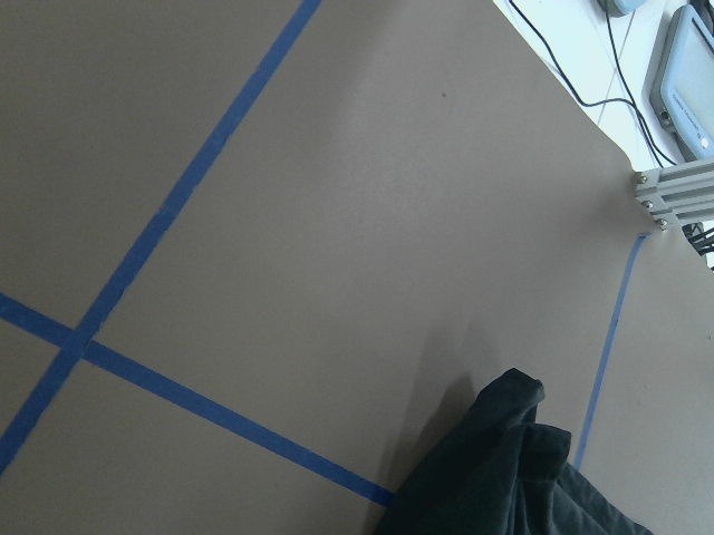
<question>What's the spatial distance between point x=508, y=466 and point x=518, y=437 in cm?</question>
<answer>about 2.5 cm</answer>
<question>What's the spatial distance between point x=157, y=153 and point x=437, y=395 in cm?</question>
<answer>about 24.5 cm</answer>
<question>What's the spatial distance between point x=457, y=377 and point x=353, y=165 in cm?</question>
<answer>about 17.4 cm</answer>
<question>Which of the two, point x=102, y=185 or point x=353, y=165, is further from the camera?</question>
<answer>point x=353, y=165</answer>
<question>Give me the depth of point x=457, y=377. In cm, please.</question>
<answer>about 38.7 cm</answer>
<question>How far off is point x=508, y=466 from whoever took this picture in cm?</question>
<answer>about 35.3 cm</answer>
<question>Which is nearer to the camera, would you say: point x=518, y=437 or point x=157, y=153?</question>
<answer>point x=157, y=153</answer>
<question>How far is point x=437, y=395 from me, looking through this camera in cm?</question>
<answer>about 37.5 cm</answer>
